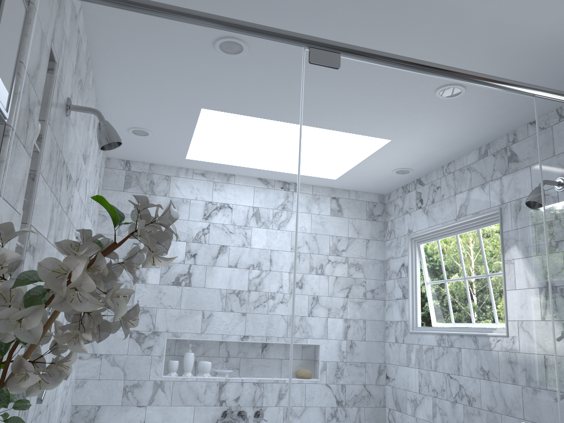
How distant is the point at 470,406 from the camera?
426 centimetres

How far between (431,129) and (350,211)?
1.45m

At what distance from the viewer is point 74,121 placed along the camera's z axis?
5.22m

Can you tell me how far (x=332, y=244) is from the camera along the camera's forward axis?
611 centimetres

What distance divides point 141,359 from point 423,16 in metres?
4.53

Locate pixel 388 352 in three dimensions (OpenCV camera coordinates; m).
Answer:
(1.16, 1.54, 5.35)

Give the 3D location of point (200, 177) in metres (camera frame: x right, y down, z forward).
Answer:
(-1.07, -0.46, 6.46)

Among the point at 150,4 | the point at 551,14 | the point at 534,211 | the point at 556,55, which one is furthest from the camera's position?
the point at 534,211

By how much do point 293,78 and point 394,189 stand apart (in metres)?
2.01

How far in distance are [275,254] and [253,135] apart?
1.71 m

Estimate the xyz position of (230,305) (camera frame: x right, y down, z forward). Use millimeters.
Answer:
(-586, 1075, 5558)

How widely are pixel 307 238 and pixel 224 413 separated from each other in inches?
90.1

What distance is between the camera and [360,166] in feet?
20.3

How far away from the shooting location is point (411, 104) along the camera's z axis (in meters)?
5.69

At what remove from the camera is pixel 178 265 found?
5.81m

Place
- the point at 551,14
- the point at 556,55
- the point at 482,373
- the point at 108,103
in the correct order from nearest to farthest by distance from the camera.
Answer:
the point at 551,14 → the point at 556,55 → the point at 482,373 → the point at 108,103

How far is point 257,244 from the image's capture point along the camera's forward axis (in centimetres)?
603

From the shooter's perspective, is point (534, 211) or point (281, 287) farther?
point (281, 287)

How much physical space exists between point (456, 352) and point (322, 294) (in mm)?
1626

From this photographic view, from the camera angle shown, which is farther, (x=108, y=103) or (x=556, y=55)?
(x=108, y=103)

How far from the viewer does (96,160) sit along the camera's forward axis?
19.2 ft

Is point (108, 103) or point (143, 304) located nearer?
point (143, 304)

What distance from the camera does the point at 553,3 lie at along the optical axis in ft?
5.61
